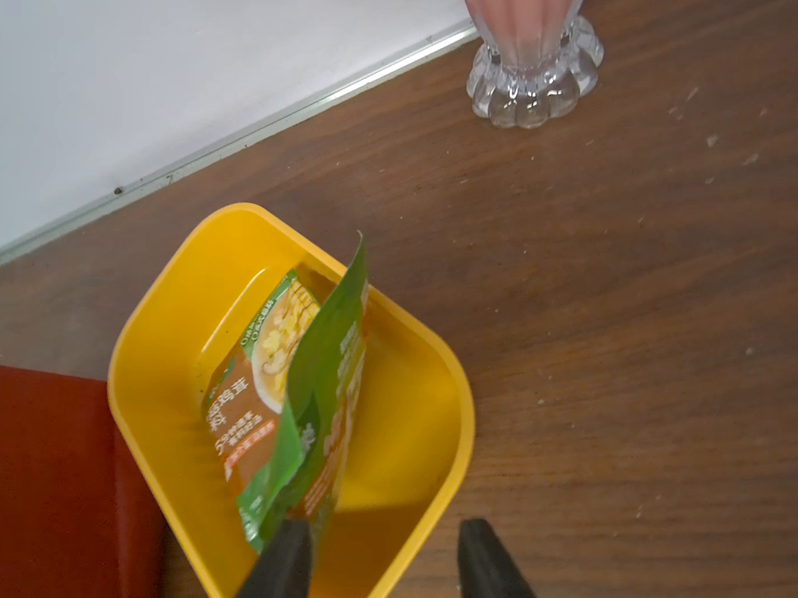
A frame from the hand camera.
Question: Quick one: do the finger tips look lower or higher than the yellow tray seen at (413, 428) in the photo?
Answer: Lower.

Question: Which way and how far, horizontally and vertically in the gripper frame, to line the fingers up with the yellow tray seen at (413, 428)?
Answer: Right 3.1 centimeters and down 8.6 centimeters.

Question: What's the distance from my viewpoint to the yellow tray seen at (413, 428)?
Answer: 24.6 centimeters.

